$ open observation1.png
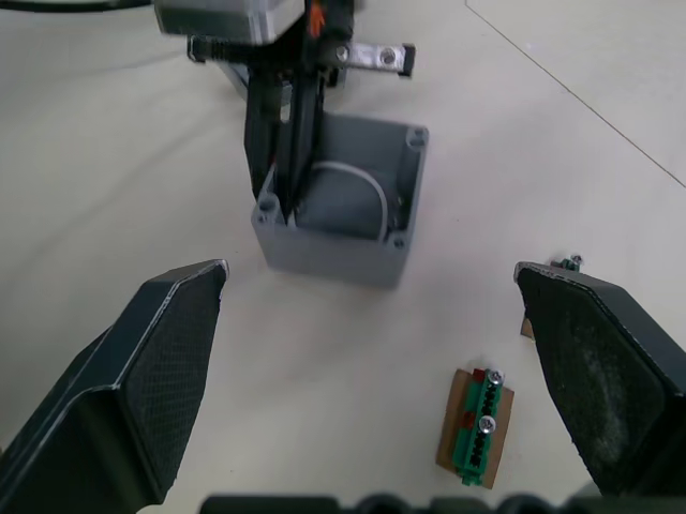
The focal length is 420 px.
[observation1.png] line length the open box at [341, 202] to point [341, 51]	7 cm
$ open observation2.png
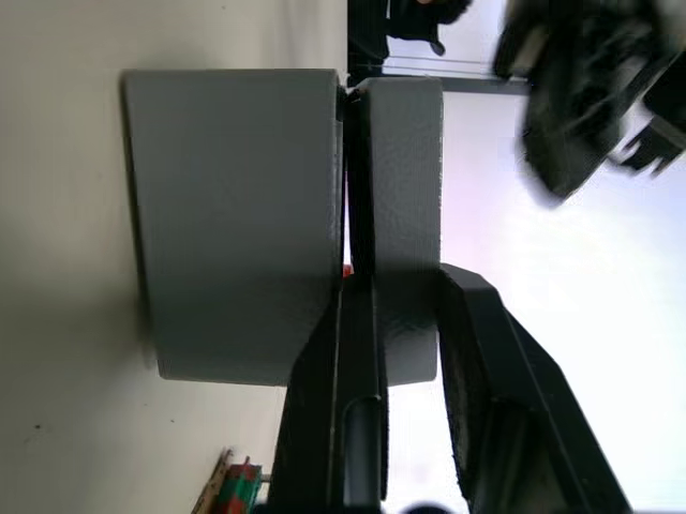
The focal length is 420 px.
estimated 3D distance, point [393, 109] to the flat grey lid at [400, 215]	2 cm
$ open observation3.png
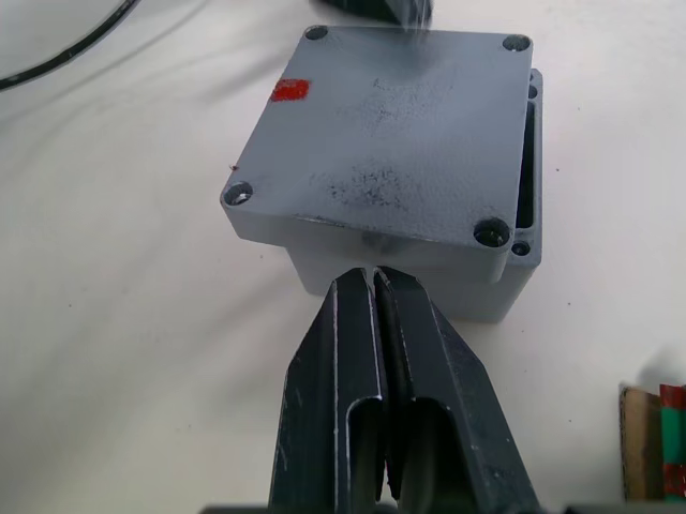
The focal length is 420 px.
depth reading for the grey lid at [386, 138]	11 cm
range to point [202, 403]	14 cm
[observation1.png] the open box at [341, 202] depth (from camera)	22 cm
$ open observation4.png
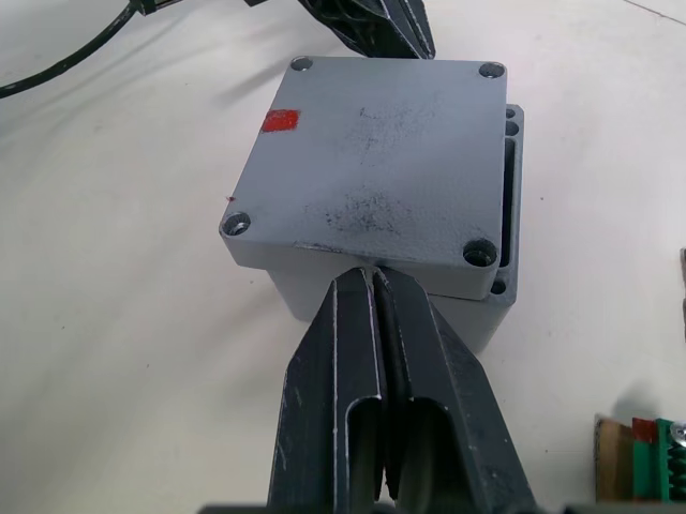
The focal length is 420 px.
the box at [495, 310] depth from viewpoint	11 cm
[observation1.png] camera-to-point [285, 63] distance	17 cm
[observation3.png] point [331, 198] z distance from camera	10 cm
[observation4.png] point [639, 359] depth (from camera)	13 cm
